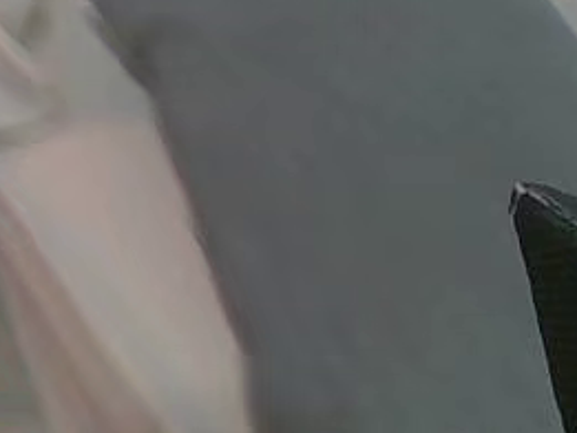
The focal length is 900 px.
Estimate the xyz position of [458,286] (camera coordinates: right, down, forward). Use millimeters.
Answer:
(78, 31, 441)

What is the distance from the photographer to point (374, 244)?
1.493 feet

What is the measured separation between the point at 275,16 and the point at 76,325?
22.5 centimetres

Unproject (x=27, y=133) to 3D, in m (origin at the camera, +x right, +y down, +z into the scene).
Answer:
(-0.183, -0.057, 0.610)

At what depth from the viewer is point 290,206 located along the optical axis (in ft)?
1.540

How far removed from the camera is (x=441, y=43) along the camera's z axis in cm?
52.4

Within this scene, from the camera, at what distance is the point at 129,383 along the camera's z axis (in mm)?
512

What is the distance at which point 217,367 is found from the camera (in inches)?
19.90

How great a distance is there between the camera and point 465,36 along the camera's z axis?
0.526m

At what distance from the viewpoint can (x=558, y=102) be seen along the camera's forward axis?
0.494 metres

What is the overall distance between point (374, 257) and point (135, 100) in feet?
0.829

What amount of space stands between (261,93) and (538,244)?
1.344 ft

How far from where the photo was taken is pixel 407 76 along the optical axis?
0.511m

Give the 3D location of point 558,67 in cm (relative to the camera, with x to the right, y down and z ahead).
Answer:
(14.7, -8.3, 50.7)

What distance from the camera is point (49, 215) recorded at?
22.61 inches

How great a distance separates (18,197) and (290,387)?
257mm

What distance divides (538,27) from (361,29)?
100mm

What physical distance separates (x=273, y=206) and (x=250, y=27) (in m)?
0.133
